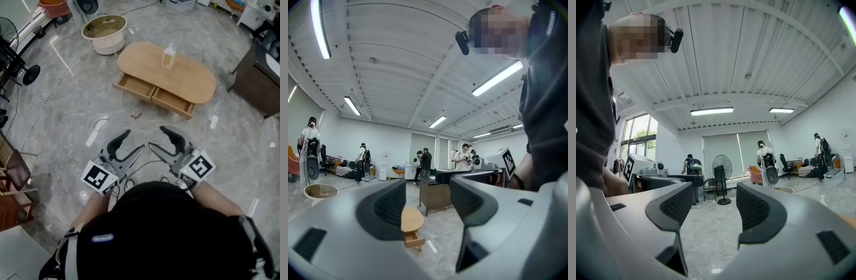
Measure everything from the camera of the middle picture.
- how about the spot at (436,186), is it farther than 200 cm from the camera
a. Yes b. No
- b.
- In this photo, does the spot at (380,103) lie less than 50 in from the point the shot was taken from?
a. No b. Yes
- a.
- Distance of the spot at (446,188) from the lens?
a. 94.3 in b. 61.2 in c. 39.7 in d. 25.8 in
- b.
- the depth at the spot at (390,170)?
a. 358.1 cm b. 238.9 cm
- a.
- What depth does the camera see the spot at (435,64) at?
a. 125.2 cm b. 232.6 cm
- a.
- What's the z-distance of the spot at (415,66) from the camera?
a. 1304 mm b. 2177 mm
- a.
